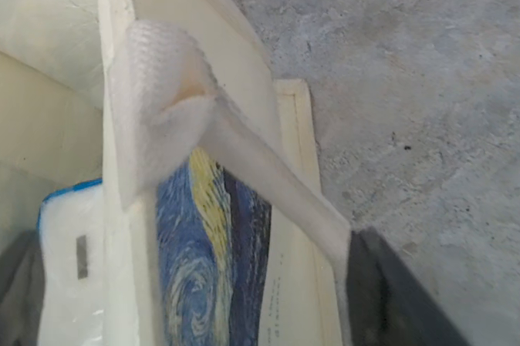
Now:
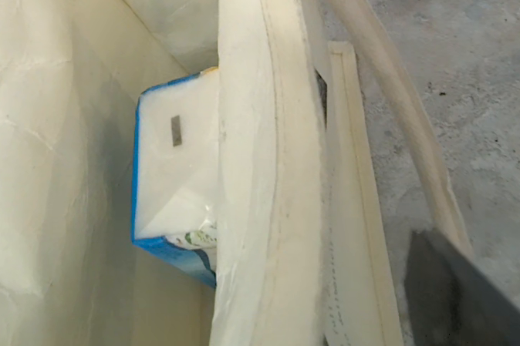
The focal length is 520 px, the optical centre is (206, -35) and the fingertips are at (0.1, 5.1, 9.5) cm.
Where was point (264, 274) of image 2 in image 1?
out of view
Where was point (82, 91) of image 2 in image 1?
out of view
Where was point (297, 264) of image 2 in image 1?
out of view
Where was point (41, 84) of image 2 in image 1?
out of view
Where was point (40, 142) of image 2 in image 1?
out of view
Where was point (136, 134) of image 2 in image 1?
[40, 256]
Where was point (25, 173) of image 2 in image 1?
out of view
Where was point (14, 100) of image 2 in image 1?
out of view
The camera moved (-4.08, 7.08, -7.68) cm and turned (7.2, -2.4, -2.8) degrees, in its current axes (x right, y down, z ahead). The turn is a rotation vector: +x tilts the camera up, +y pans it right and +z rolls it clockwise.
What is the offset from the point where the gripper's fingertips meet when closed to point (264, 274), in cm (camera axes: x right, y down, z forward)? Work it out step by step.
In image 1: out of view, so can't triangulate
Depth by eye ≈ 13.8 cm
Right of the camera ≈ 1.5 cm
Down from the camera ≈ 7.7 cm
Offset = (right, down, depth) - fingertips = (1.5, 7.7, 13.8) - (0.1, 5.1, 9.5) = (1.4, 2.6, 4.3) cm
If I closed now, would that point be between the fingertips? no
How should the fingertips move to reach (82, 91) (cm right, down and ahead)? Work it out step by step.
In image 1: out of view, so can't triangulate
Depth by eye ≈ 32.4 cm
Right of the camera ≈ -7.7 cm
Down from the camera ≈ 7.3 cm
Offset = (right, down, depth) - fingertips = (-7.7, 7.3, 32.4) - (0.1, 5.1, 9.5) = (-7.8, 2.2, 22.9) cm
If I closed now, would that point be between the fingertips? no
